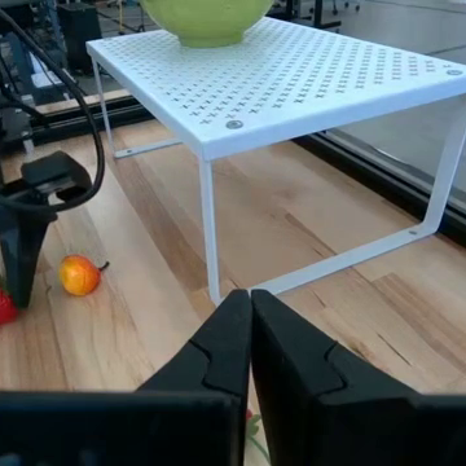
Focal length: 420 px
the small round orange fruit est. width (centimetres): 3.4
